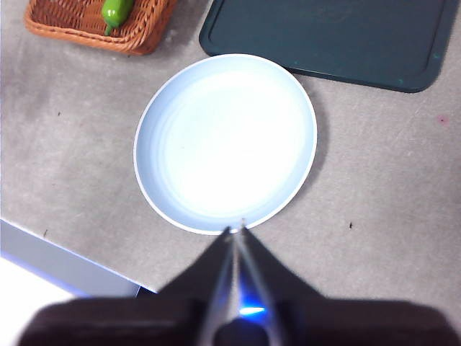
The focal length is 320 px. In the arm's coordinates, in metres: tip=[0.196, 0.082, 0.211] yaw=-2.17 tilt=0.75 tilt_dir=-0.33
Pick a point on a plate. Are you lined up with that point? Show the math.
Plate: at (226, 137)
Spot straight below the gripper: (285, 275)
Gap right in the picture ≈ -0.059 m
Gap up in the picture ≈ 0.147 m
Picture right, in the arm's axes = (cos(yaw), sin(yaw)) = (cos(-2.17), sin(-2.17)) = (-0.564, -0.826)
Picture up, in the arm's axes = (-sin(yaw), cos(yaw)) = (0.826, -0.564)
Move = gap right · picture right + gap up · picture up = -0.059 · (-0.564, -0.826) + 0.147 · (0.826, -0.564) = (0.155, -0.034) m
Goal = tip + move = (0.196, 0.082) + (0.155, -0.034) = (0.351, 0.048) m
Length of the move = √(0.155² + (-0.034)²) = 0.159 m
Lined up (within 0.02 m)? 0.159 ≥ 0.02, so no
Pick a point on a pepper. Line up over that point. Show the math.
Pepper: at (116, 11)
Spot straight below the gripper: (285, 275)
Gap right in the picture ≈ -0.191 m
Gap up in the picture ≈ 0.309 m
Picture right, in the arm's axes = (cos(yaw), sin(yaw)) = (cos(-2.17), sin(-2.17)) = (-0.564, -0.826)
Picture up, in the arm's axes = (-sin(yaw), cos(yaw)) = (0.826, -0.564)
Move = gap right · picture right + gap up · picture up = -0.191 · (-0.564, -0.826) + 0.309 · (0.826, -0.564) = (0.363, -0.017) m
Goal = tip + move = (0.196, 0.082) + (0.363, -0.017) = (0.559, 0.065) m
Length of the move = √(0.363² + (-0.017)²) = 0.363 m
Lined up to begin with (within 0.02 m)? 0.363 ≥ 0.02, so no
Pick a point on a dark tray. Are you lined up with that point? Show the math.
Dark tray: at (382, 43)
Spot straight below the gripper: (285, 275)
Gap right in the picture ≈ 0.112 m
Gap up in the picture ≈ 0.233 m
Picture right, in the arm's axes = (cos(yaw), sin(yaw)) = (cos(-2.17), sin(-2.17)) = (-0.564, -0.826)
Picture up, in the arm's axes = (-sin(yaw), cos(yaw)) = (0.826, -0.564)
Move = gap right · picture right + gap up · picture up = 0.112 · (-0.564, -0.826) + 0.233 · (0.826, -0.564) = (0.129, -0.224) m
Goal = tip + move = (0.196, 0.082) + (0.129, -0.224) = (0.325, -0.142) m
Length of the move = √(0.129² + (-0.224)²) = 0.258 m
Lined up (within 0.02 m)? 0.258 ≥ 0.02, so no
